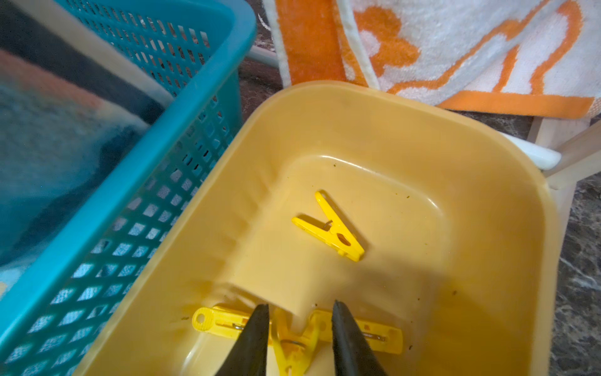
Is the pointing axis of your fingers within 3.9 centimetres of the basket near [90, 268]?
Nope.
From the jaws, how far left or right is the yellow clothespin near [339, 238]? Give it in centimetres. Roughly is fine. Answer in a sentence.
Lining my fingers up with the yellow clothespin near [339, 238] takes a sideways move of 3 centimetres to the right.
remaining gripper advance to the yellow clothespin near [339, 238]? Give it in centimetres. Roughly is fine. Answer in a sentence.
Depth-wise, along the approach, the yellow clothespin near [339, 238] lies in front of the fingers by 7 centimetres.
